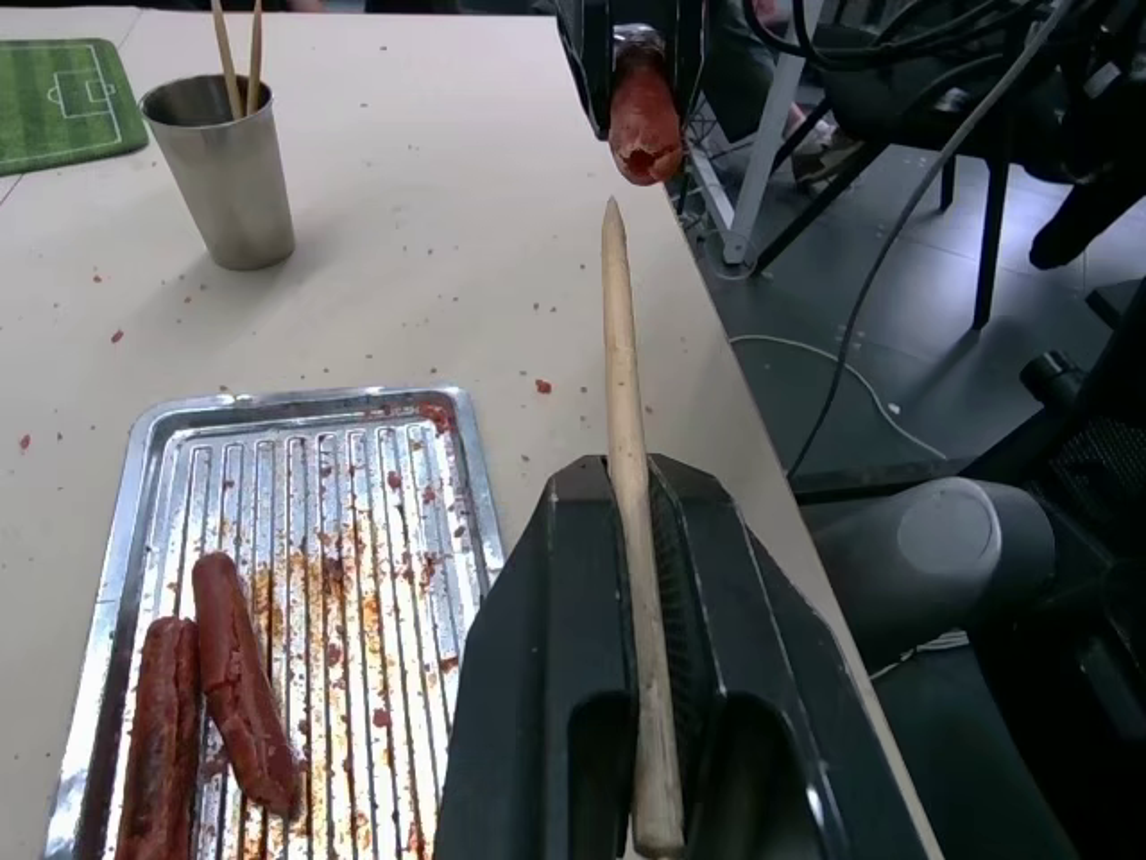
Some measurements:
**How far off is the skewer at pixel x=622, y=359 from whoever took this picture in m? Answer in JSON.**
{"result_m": 0.111}

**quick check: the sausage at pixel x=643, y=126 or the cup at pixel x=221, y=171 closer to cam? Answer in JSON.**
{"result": "sausage"}

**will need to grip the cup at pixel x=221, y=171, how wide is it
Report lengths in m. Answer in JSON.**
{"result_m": 0.055}

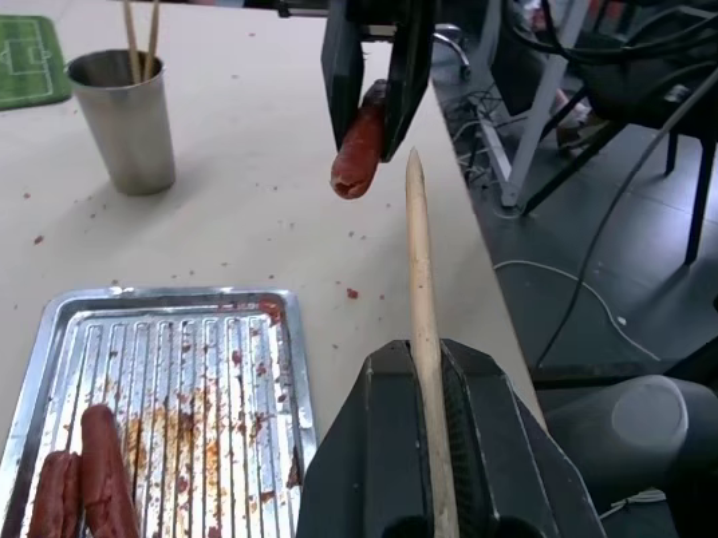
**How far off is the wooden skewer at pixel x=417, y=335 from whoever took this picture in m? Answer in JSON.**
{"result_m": 0.095}

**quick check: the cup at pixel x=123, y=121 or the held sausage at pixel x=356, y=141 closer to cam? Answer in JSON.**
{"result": "held sausage"}

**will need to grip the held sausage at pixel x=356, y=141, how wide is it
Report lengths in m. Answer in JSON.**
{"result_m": 0.014}

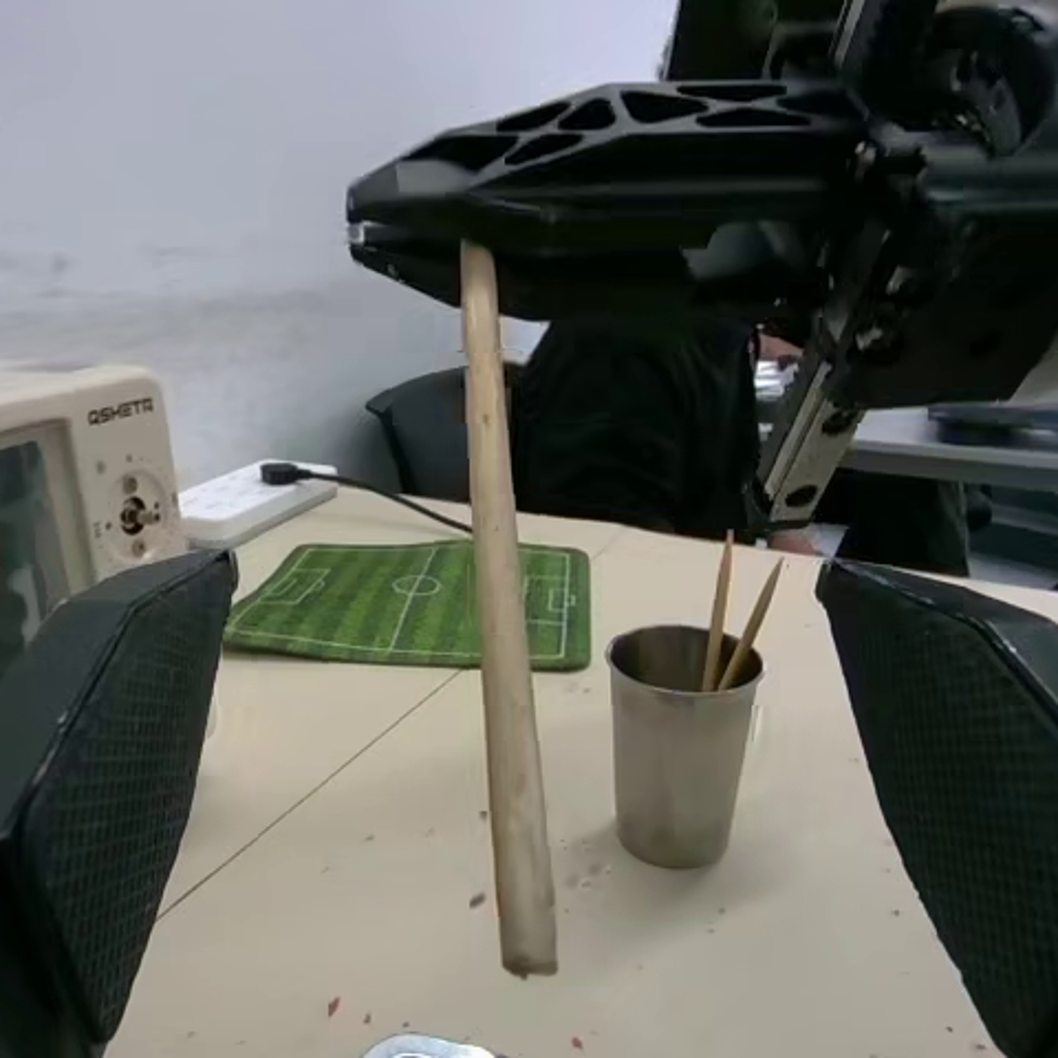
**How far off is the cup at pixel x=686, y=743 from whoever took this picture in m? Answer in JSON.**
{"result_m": 0.330}

